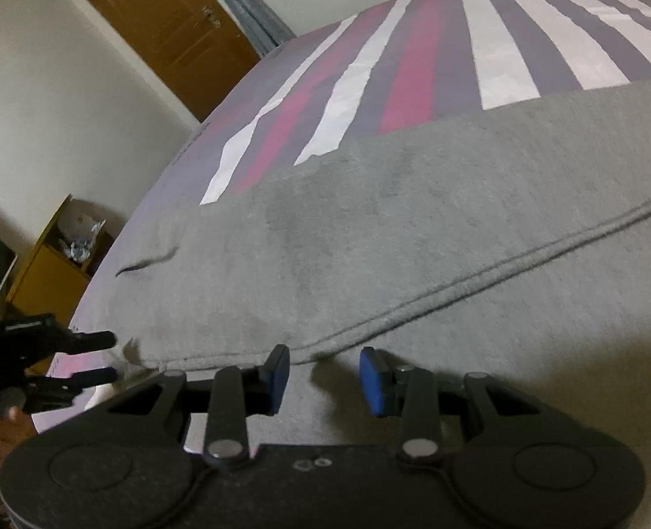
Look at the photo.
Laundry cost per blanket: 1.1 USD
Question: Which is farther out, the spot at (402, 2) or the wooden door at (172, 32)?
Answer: wooden door at (172, 32)

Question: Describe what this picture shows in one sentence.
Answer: A black gripper with blue-tipped jaws is in front of a bed with a grey blanket over a striped purple, pink and white cover, with a wooden door and a small wooden piece of furniture in the background.

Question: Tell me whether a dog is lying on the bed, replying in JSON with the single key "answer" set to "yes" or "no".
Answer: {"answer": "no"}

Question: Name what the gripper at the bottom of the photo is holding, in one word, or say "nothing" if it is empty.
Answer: Nothing

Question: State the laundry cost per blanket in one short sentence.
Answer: The laundry cost per blanket is 1.1 USD.

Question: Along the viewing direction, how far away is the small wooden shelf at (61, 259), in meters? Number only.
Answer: 1.213

